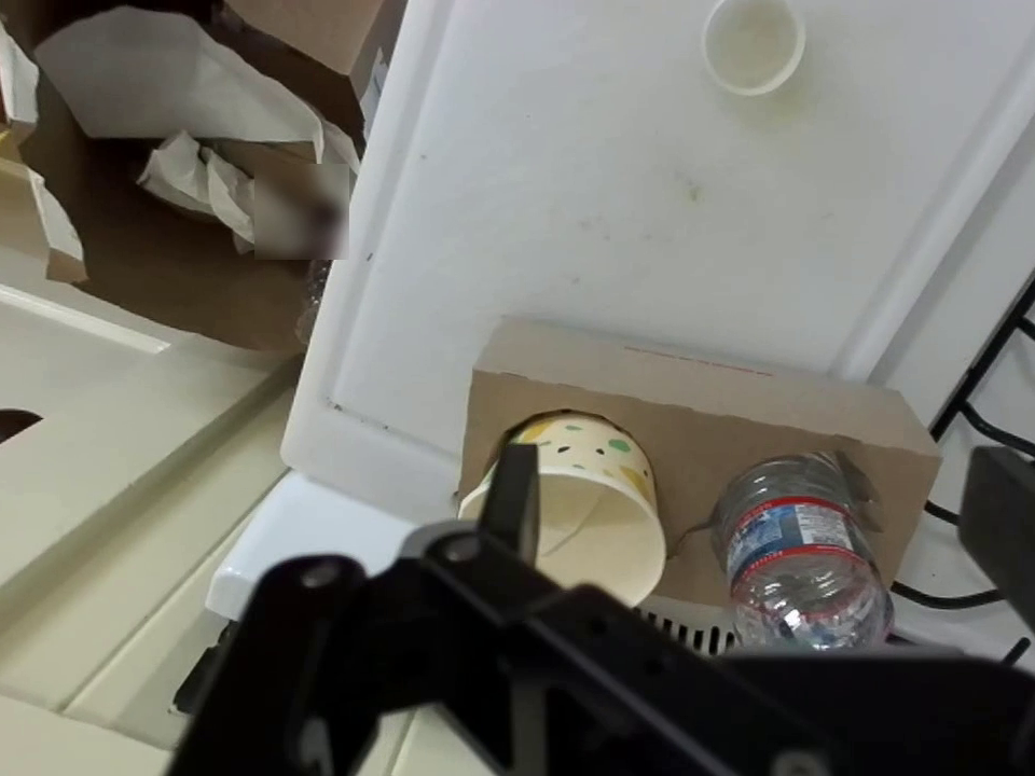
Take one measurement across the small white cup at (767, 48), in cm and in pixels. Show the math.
Physical size ~ 4.5 cm
Edges: (703, 48), (804, 48)
Size in pixels = 804 - 703 = 101 px
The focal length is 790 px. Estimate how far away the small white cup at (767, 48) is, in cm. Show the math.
Depth = focal length * physical size / size in pixels = 790 * 4.5 / 101 = 35.2 cm
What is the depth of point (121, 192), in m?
0.62
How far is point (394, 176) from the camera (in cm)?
39.9
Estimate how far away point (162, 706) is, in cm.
41.4
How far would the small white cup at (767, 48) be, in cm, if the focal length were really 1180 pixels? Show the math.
Depth = focal length * physical size / size in pixels = 1180 * 4.5 / 101 = 52.6 cm
